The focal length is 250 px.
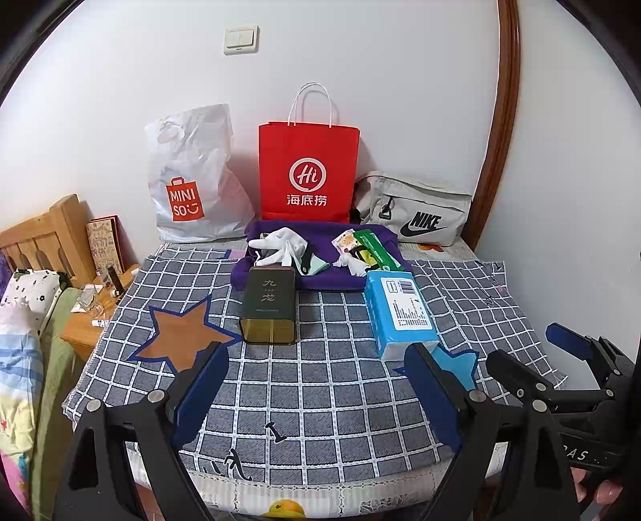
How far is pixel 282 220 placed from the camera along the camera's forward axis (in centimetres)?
59.7

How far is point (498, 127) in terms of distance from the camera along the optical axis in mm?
518

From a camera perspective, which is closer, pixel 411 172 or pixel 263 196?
pixel 263 196

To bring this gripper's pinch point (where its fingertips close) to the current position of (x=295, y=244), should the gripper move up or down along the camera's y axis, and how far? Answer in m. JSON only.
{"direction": "up", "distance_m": 0.107}

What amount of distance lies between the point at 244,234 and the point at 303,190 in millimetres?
180

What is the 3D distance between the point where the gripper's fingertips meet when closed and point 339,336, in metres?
0.27

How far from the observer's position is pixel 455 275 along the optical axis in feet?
1.82

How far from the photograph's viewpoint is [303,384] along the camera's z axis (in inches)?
12.65

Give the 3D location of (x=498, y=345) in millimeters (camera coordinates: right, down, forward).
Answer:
(364, 134, 382)

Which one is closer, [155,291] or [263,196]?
[155,291]

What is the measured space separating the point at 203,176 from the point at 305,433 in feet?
1.61

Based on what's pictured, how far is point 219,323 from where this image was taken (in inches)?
15.07

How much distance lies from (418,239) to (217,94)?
26.69 inches

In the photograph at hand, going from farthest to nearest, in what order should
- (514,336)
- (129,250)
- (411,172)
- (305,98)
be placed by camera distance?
1. (129,250)
2. (411,172)
3. (305,98)
4. (514,336)

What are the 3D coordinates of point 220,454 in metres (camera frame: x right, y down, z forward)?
(-0.115, 0.210, 0.223)

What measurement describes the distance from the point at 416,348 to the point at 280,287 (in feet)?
0.96

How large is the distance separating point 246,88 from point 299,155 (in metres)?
0.25

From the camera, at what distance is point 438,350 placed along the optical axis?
0.38 metres

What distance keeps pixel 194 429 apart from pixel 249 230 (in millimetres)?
527

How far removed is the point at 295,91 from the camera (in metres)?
0.50

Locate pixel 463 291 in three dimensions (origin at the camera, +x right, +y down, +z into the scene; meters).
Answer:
(0.345, 0.031, 0.504)

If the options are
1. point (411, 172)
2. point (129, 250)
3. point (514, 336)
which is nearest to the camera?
point (514, 336)

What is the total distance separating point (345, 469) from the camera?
227 mm

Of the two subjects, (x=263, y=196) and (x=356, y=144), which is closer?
(x=356, y=144)

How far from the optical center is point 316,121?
556 mm

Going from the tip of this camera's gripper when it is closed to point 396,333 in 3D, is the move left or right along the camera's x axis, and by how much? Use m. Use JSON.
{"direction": "right", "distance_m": 0.115}

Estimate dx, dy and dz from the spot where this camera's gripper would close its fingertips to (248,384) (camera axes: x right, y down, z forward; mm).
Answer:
(-94, 111, 179)
